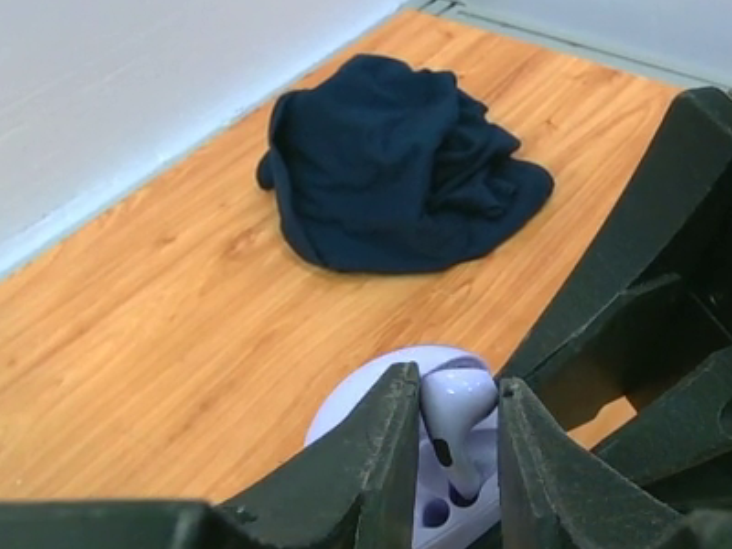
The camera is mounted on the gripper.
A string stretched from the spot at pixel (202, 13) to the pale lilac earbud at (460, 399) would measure 0.657m.
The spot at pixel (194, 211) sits 0.655m from the camera.
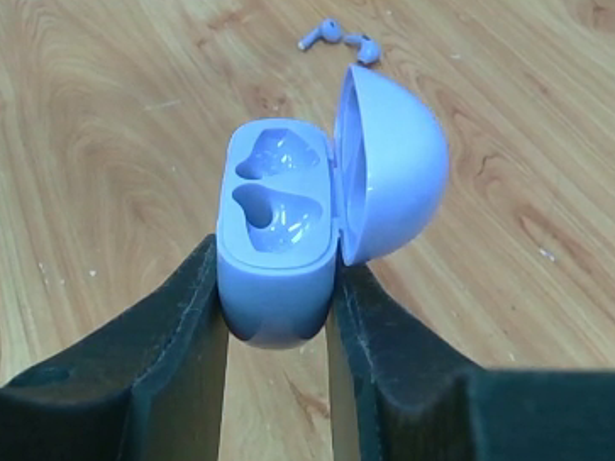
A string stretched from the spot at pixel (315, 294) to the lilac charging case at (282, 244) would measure 0.010m.
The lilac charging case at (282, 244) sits 0.110m from the camera.
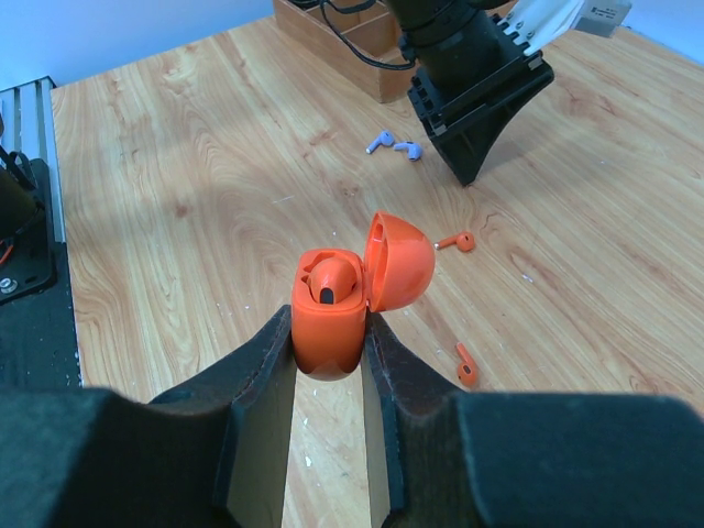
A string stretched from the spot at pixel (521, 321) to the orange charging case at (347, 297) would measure 0.251m.
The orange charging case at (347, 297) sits 0.113m from the camera.
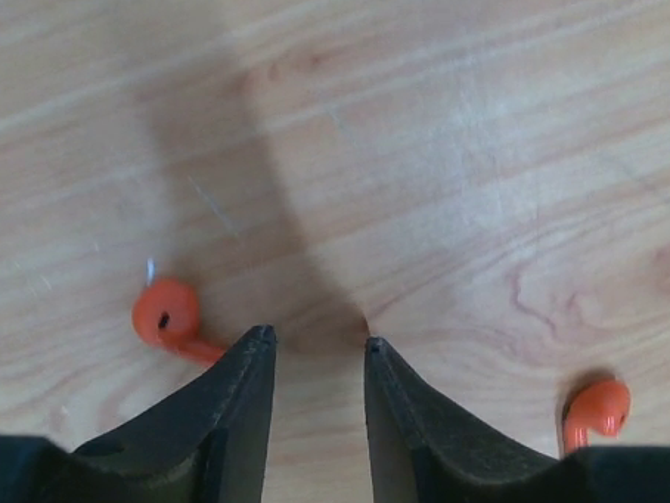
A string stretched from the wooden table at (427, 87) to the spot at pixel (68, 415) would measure 0.124m.
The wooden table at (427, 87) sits 0.134m from the camera.
